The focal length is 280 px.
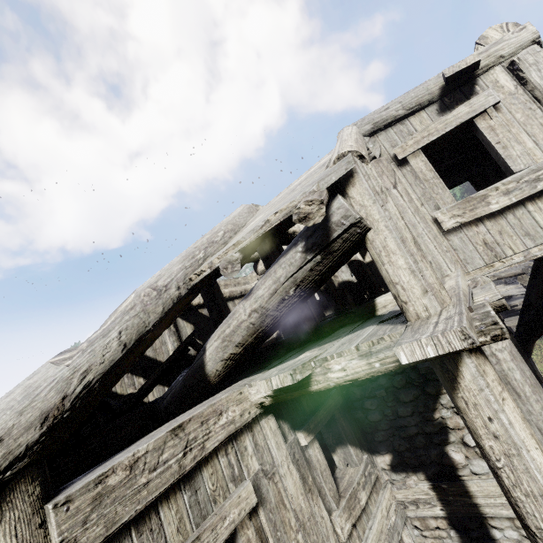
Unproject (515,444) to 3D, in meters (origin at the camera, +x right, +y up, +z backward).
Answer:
(1.86, -1.32, -2.17)

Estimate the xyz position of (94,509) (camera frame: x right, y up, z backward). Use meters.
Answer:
(-1.28, -1.72, -2.00)

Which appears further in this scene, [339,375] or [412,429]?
[412,429]

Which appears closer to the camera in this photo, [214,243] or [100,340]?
[100,340]

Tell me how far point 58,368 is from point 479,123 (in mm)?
5661

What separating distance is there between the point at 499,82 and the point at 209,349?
17.3 ft

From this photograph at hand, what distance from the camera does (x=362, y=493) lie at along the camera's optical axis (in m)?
4.17

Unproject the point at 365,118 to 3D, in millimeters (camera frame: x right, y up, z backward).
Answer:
(1573, 2567, -4793)

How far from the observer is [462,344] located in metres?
1.77

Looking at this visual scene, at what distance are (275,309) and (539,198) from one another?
375cm

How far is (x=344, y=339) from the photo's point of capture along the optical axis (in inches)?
142

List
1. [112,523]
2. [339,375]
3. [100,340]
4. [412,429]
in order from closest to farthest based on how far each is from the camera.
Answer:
[112,523], [100,340], [339,375], [412,429]

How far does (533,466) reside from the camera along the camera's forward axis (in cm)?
213

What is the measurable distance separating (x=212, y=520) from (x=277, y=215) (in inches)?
115

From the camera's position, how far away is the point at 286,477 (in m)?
3.38

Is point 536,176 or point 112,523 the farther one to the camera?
point 536,176

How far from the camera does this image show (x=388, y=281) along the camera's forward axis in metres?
2.65

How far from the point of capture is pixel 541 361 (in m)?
13.2

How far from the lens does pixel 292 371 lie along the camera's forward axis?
108 inches

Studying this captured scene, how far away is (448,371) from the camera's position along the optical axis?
2.38m

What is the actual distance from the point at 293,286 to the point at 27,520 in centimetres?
262

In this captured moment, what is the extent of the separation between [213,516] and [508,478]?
2.52 metres

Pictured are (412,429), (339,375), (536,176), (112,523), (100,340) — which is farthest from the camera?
(412,429)
